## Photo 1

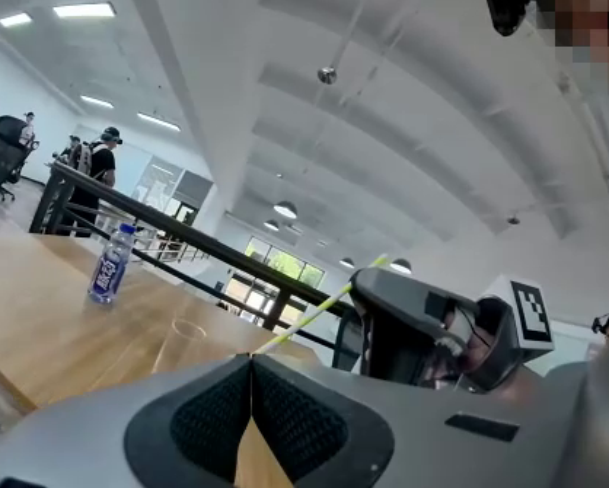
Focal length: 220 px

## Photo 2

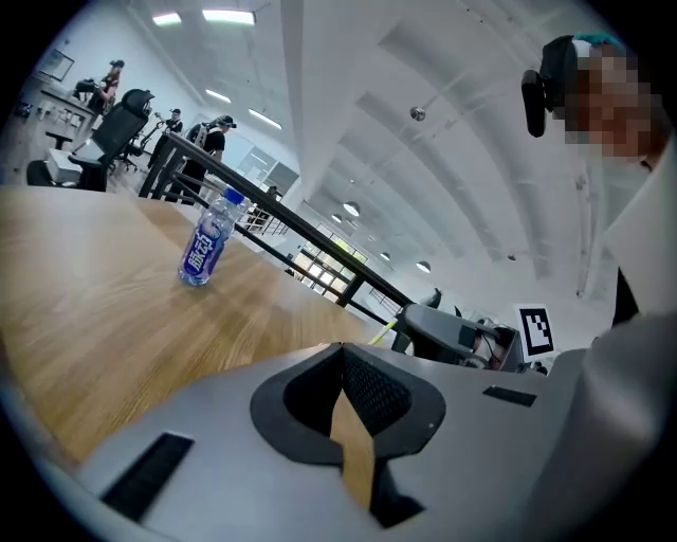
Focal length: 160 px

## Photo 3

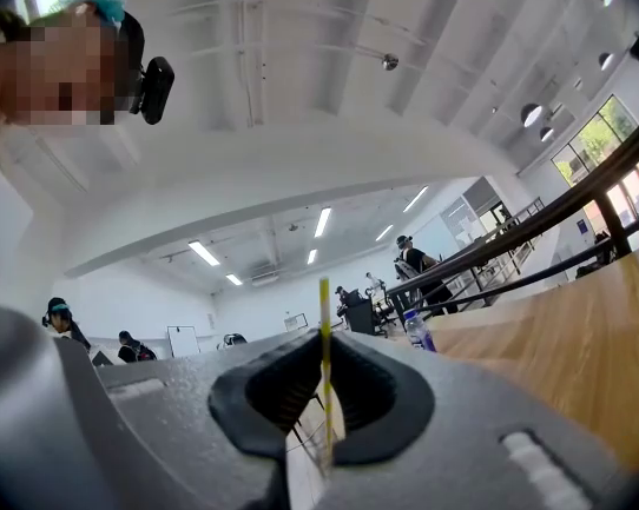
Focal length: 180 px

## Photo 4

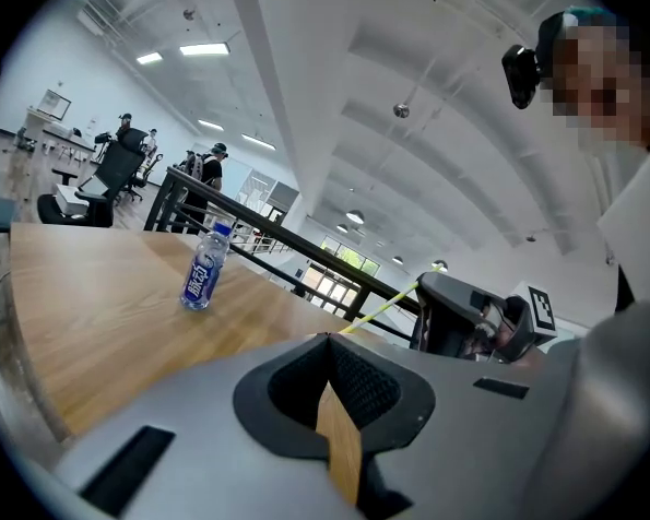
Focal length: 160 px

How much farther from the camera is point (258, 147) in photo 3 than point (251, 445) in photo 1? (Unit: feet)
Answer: 5.1 feet
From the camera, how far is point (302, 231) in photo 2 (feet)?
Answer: 2.8 feet
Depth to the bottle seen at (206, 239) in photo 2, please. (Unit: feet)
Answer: 0.8 feet
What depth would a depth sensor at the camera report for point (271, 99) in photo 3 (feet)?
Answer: 6.0 feet
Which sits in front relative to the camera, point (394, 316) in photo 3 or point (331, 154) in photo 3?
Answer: point (331, 154) in photo 3
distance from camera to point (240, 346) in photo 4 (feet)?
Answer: 1.0 feet
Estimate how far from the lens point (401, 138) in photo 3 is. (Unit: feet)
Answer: 8.0 feet
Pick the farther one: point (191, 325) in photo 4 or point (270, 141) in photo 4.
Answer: point (270, 141) in photo 4
